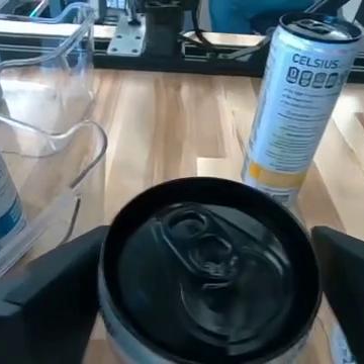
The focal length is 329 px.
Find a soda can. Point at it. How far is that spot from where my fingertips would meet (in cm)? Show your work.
Where the fingertips would meet: at (217, 242), depth ≈ 11.0 cm
Soda can: at (207, 265), depth ≈ 8.0 cm
Ahead = object depth - fingertip depth = 8.0 - 11.0 = -3.0 cm
Right of the fingertips ≈ -0.5 cm
Down from the fingertips ≈ 0.1 cm
Distance = √(ahead² + right² + down²) = √((-3.0)² + (-0.5)² + 0.1²) = 3.0 cm
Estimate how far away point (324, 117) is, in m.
0.24
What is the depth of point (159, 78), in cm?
48.1
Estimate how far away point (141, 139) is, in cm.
36.9
